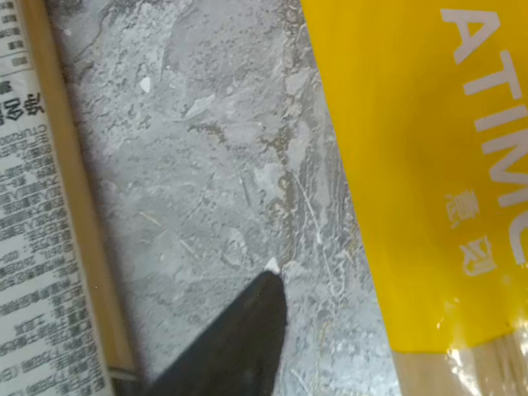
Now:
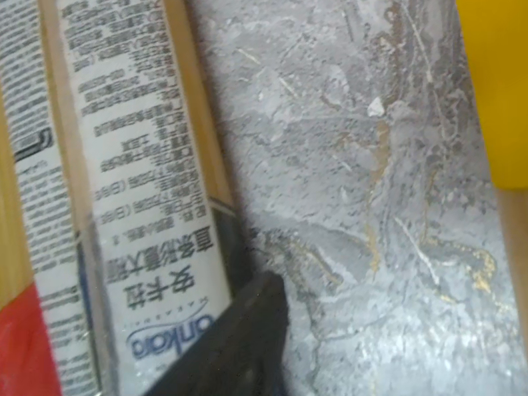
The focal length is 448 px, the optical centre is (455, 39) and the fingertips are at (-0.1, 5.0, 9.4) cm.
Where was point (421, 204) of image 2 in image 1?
[314, 355]
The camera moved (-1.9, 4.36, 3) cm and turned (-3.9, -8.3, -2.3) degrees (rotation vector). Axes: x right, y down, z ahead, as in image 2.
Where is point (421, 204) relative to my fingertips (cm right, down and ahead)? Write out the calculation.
Same point in image 1: (314, 355)
Lens distortion: small, but non-square pixels can throw off triangulation
Depth by eye ≈ 14.1 cm
Right of the camera ≈ -1.1 cm
Down from the camera ≈ 4.9 cm
Offset = (right, down, depth) - fingertips = (-1.1, 4.9, 14.1) - (-0.1, 5.0, 9.4) = (-1.0, -0.1, 4.7) cm
Between the fingers? no
